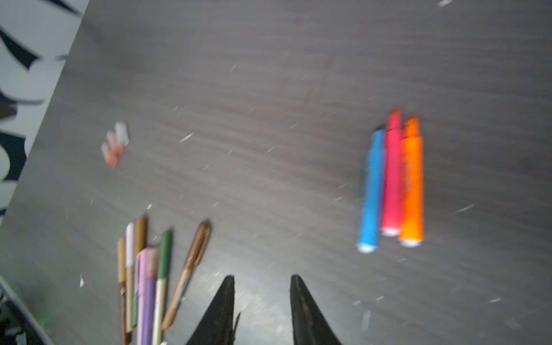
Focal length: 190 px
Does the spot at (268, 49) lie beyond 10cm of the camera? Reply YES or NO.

YES

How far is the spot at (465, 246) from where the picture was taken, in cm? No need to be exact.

Somewhere near 17cm.

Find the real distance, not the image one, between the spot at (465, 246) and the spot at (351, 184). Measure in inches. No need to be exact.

Straight line: 4in.

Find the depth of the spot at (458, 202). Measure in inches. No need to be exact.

Roughly 7in from the viewpoint.

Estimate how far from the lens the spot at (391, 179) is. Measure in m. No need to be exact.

The depth is 0.19m.

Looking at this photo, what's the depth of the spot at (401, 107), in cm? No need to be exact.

It's about 21cm away.

